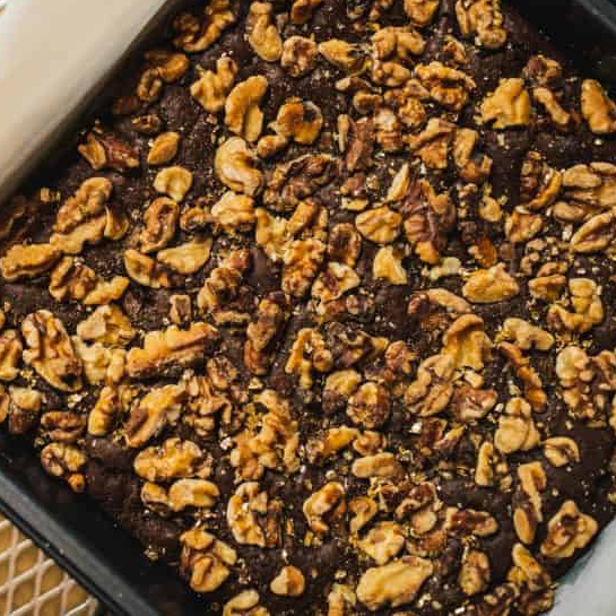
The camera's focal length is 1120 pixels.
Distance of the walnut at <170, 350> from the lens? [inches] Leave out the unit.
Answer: 13.7
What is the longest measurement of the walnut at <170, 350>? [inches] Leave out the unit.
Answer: 1.2
